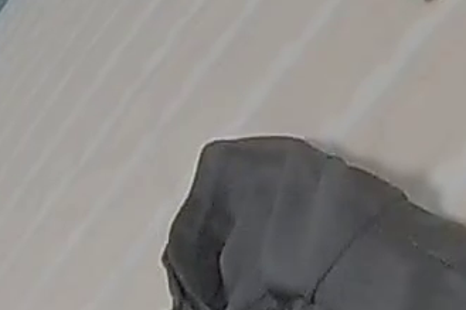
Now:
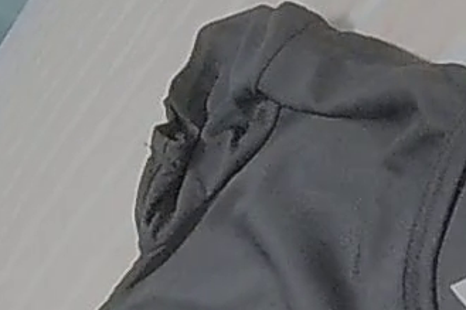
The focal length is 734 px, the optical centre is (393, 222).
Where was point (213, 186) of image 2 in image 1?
out of view
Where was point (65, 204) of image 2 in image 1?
out of view
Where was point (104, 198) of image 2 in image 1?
out of view
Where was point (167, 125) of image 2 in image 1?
out of view
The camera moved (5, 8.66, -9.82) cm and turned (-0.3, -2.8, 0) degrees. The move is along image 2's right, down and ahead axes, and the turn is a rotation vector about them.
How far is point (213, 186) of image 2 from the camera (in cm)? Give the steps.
Same point in image 1: out of view, so can't triangulate
Depth by eye ≈ 38.6 cm
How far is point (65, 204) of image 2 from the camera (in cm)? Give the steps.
Same point in image 1: out of view, so can't triangulate
Depth by eye ≈ 58.7 cm
